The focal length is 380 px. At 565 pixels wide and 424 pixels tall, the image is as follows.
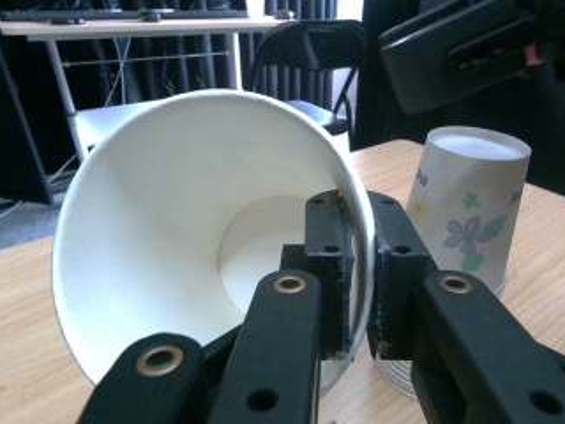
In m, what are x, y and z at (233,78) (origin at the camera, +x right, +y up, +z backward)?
(-0.247, 0.693, -2.020)

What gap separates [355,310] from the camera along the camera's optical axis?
3.23 inches

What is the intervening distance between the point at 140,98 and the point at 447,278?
2147 mm

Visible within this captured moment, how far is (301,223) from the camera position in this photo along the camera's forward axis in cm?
16.8

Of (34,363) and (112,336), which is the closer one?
(112,336)

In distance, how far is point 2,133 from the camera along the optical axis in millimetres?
1432

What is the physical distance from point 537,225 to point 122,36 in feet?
4.292

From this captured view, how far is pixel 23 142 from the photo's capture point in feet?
4.650

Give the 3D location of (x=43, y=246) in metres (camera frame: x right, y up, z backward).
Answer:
(-0.253, -0.037, -0.429)

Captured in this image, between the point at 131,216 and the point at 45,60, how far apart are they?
1855 millimetres

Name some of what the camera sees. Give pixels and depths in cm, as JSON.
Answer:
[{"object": "upside-down flowered cup", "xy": [470, 204], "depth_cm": 18.5}, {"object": "white paper cup", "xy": [205, 230], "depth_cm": 16.7}]

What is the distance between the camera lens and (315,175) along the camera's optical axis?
0.454 ft

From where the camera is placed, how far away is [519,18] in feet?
0.349

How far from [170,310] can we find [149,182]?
0.155 ft

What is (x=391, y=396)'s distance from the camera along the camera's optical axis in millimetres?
258

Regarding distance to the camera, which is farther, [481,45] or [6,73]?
[6,73]

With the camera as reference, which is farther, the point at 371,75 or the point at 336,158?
the point at 371,75

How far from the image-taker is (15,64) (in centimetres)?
162.9
